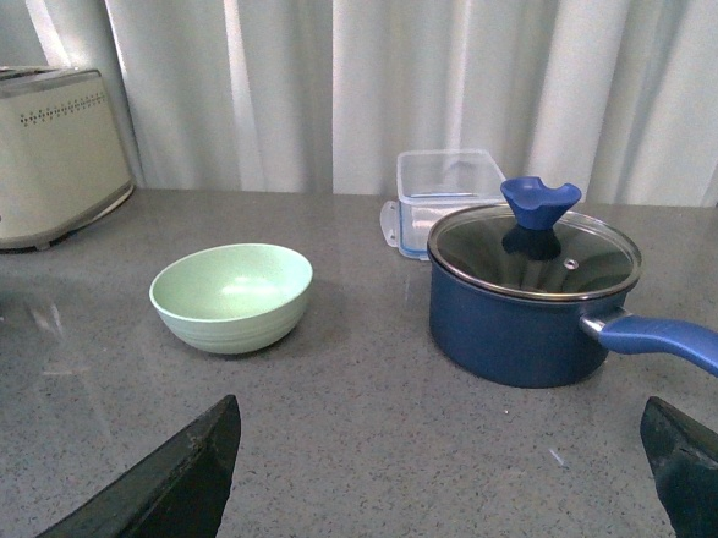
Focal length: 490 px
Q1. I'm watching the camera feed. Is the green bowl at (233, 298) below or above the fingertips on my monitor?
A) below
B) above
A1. B

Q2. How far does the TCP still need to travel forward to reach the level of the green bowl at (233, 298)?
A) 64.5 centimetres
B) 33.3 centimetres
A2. B

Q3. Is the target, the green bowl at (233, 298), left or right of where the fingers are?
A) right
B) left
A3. B

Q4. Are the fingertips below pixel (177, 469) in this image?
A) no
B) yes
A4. A

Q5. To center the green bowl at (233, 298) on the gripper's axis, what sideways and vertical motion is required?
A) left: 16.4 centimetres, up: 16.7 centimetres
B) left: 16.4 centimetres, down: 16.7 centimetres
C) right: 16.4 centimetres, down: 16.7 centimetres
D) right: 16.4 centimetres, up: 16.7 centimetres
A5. B

